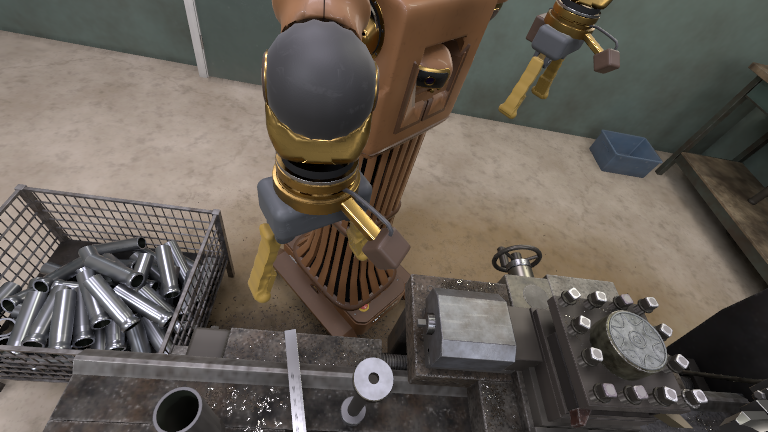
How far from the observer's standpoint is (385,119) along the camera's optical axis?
0.770 m

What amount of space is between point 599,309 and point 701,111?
327.9 cm

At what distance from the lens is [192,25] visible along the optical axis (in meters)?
2.228

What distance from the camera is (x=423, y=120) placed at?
89.1 cm

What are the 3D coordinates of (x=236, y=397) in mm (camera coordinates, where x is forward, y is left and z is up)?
(580, 238, -293)

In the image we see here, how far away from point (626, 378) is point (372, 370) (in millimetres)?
347

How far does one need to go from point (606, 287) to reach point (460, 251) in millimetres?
1205

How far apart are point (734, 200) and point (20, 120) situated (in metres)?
4.378

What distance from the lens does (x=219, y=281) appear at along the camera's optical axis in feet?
4.744

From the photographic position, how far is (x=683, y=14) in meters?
2.276

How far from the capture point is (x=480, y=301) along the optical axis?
582mm

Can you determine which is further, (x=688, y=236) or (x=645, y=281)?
(x=688, y=236)

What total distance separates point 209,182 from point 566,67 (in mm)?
2481

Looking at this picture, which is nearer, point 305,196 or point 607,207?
point 305,196

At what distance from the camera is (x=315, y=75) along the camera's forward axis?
197 mm

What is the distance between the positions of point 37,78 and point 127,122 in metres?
0.667

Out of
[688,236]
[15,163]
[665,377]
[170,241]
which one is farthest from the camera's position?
[688,236]

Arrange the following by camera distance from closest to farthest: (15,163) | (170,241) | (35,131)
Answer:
(170,241) → (15,163) → (35,131)

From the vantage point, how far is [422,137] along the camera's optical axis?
101.4cm

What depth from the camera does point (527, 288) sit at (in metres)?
0.734

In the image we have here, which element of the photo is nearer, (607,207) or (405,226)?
(405,226)

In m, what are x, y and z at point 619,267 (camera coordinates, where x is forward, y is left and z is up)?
(2.158, -1.415, -0.310)

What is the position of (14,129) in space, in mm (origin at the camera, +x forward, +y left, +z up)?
(1900, 1955, 458)
